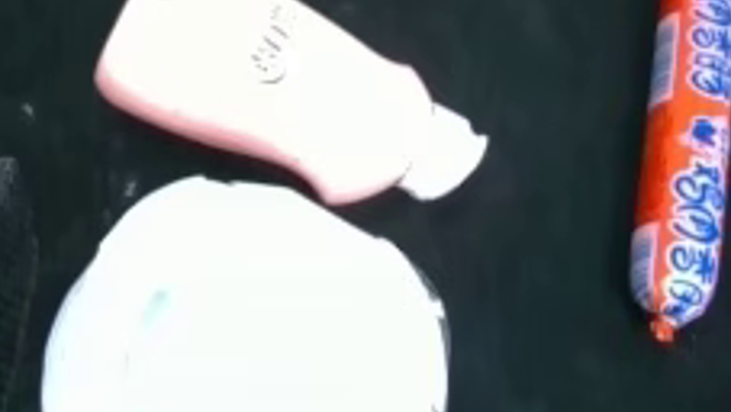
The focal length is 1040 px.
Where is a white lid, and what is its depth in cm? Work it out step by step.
Location: (455, 143)
Edge pixels: (430, 196), (462, 119)
Size in pixels = √((462 − 430)² + (196 − 119)²) = 83 px
True size ≈ 2.7 cm
Depth = focal length × true size ÷ size in pixels = 1040 × 2.7 ÷ 83 = 33.8 cm
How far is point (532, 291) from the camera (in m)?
0.331
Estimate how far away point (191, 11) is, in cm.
29.1
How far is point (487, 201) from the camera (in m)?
0.338
